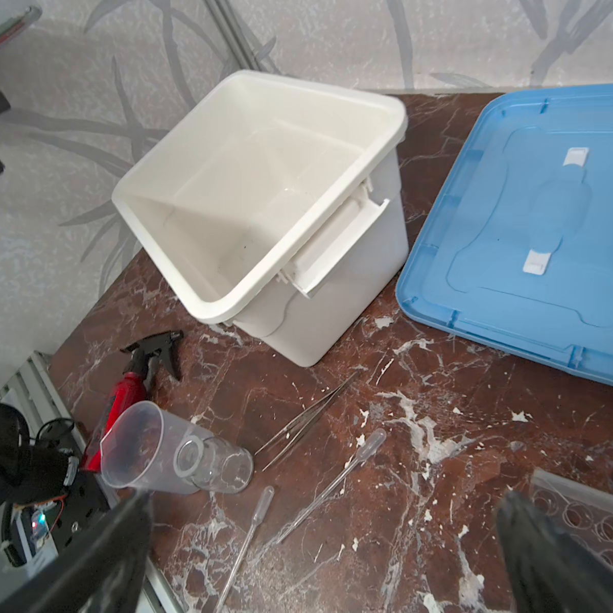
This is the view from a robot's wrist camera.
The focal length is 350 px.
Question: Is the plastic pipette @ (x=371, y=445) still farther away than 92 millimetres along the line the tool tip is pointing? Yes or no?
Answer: yes

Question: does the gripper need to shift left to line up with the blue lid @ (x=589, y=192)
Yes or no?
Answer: no

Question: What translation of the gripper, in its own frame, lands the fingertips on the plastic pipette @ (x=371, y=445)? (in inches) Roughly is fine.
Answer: Move 2 inches right, 7 inches down and 7 inches forward.

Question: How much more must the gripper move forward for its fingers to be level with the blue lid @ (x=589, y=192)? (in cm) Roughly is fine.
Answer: Approx. 31 centimetres.

